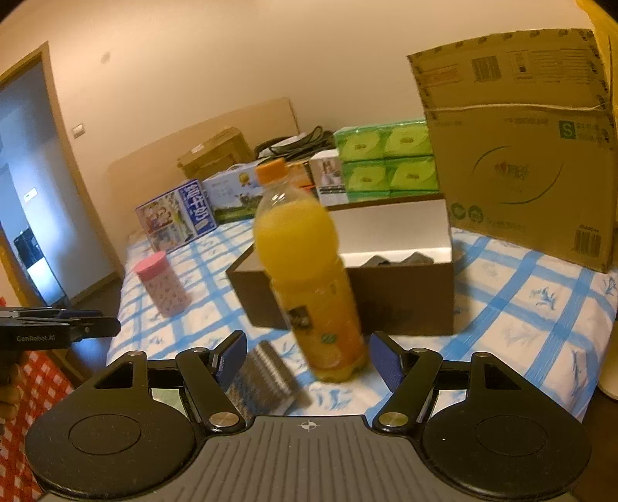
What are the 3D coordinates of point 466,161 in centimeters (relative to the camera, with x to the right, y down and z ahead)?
(31.2, -21.0, 48.3)

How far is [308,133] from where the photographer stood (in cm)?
166.8

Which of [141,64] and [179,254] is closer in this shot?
[179,254]

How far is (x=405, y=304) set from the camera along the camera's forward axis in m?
0.352

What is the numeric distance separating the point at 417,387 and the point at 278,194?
0.773ft

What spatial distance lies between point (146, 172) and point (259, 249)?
1675 mm

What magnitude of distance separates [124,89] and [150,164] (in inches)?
22.99

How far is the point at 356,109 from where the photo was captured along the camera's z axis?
1.389m

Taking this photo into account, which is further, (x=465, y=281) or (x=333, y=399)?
(x=465, y=281)

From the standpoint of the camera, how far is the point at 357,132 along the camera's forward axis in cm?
66.4

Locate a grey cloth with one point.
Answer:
(421,258)

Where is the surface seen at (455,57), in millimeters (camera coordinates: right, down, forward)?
(261, -374, 365)

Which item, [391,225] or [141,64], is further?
[141,64]

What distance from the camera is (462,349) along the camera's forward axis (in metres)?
0.326

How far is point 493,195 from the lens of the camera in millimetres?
464

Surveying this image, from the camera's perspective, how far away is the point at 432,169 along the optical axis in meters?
0.587

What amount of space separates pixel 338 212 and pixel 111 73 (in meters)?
1.892

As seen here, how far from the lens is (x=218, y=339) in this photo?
1.634ft
